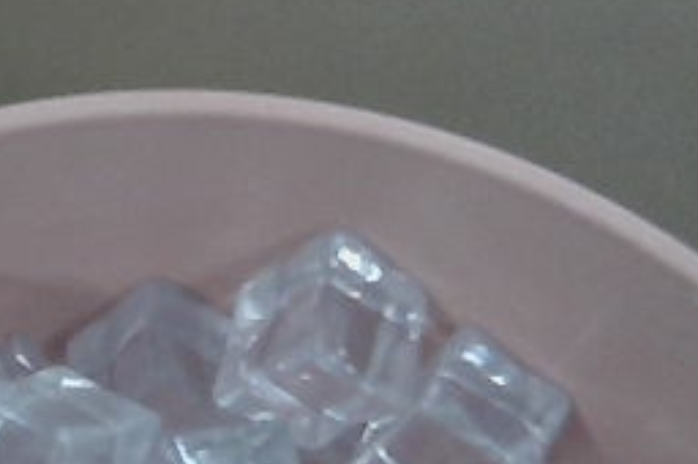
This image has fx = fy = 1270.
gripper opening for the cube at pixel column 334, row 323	29 mm.
